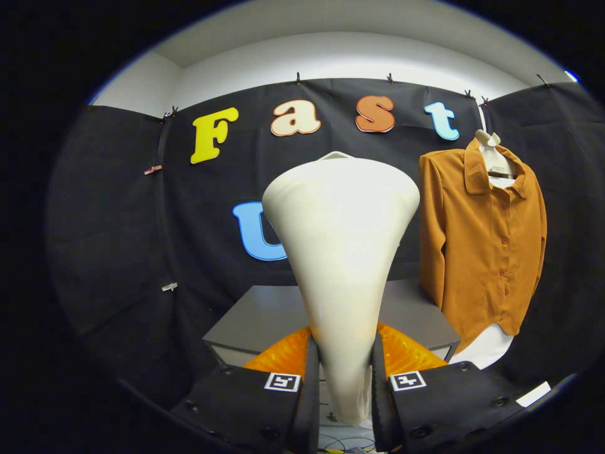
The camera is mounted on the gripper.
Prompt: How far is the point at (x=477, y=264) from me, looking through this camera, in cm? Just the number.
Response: 33.8

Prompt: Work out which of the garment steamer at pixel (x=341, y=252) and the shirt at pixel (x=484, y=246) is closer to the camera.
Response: garment steamer

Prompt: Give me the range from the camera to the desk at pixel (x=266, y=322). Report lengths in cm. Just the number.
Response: 42.4

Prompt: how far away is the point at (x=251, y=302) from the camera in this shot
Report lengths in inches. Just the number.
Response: 21.0

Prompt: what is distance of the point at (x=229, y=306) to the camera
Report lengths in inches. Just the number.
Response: 41.3

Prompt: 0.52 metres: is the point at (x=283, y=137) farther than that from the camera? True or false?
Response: True.

